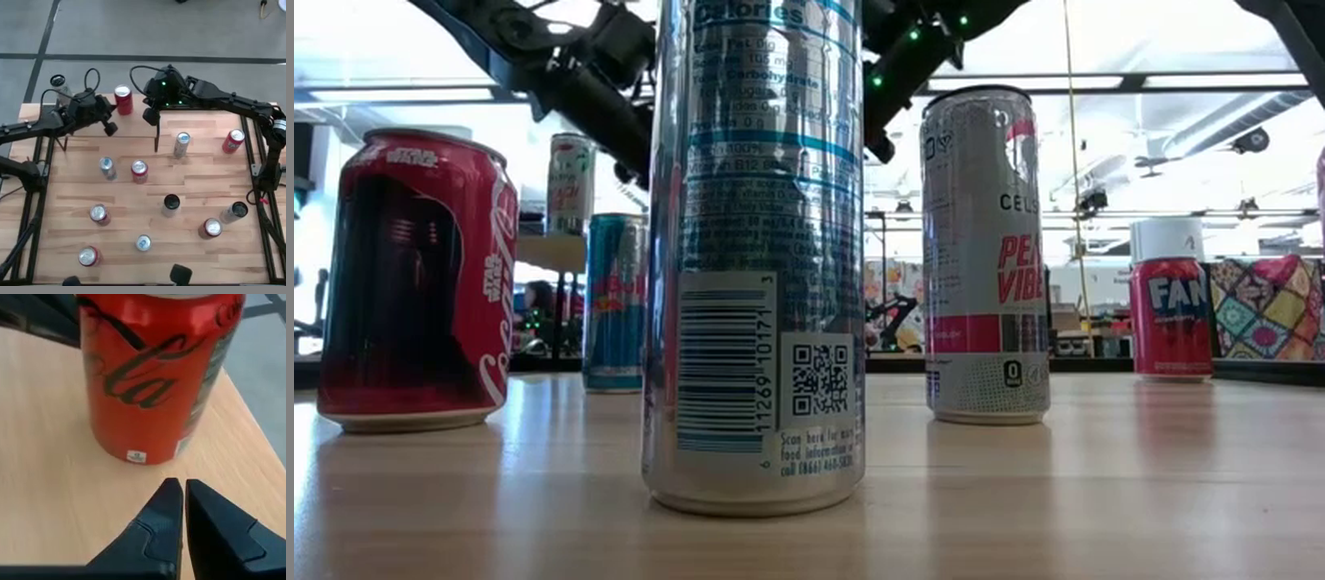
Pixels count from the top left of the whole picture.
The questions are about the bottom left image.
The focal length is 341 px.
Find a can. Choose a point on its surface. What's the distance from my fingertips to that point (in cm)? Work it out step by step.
Where the fingertips would meet: pixel (190, 495), depth ≈ 10.9 cm
Can: pixel (154, 358), depth ≈ 13.3 cm
Forward = object depth - fingertip depth = 13.3 - 10.9 = 2.4 cm
Right of the fingertips ≈ -1.2 cm
Down from the fingertips ≈ -4.9 cm
Total distance = √(forward² + right² + down²) = √(2.4² + (-1.2)² + (-4.9)²) = 5.6 cm
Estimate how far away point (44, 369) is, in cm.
23.5
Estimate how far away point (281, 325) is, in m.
1.693
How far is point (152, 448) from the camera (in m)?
0.190
